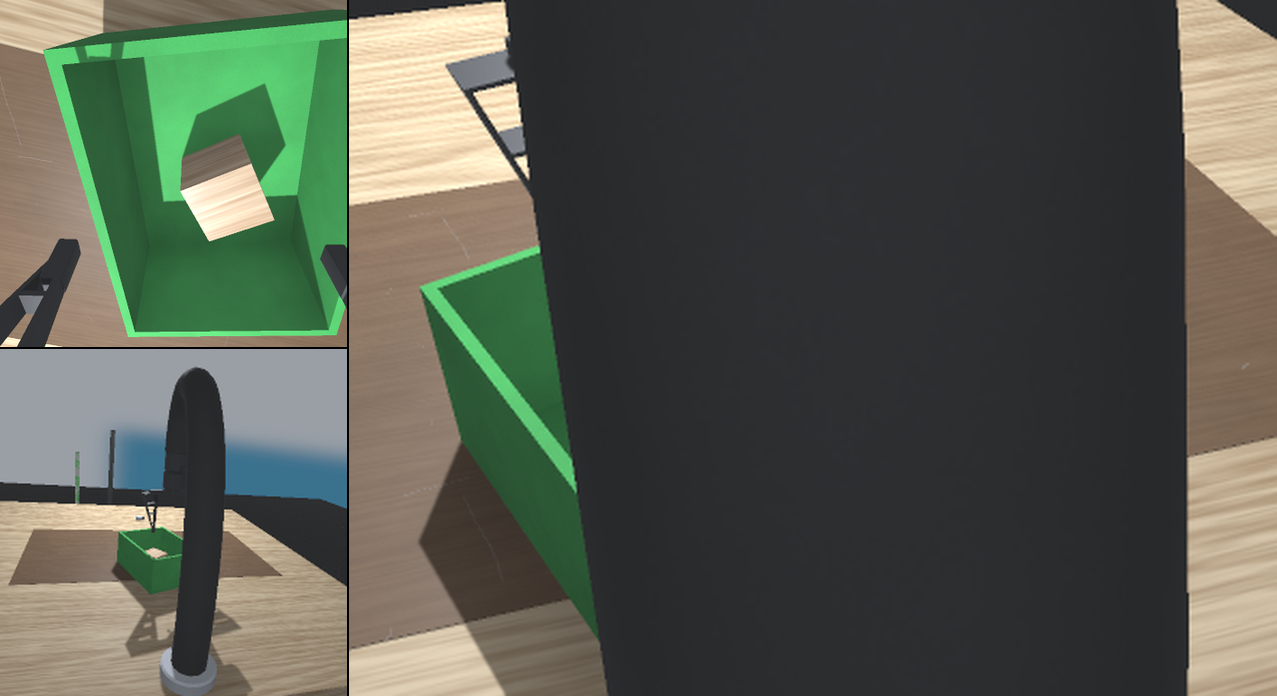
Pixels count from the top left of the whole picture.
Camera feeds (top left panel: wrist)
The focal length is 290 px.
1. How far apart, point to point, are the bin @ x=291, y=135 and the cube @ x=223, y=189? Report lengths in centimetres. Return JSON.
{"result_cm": 7.2}
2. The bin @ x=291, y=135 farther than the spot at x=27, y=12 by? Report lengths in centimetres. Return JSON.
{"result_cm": 2.8}
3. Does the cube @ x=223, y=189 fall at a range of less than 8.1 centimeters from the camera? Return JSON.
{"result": false}
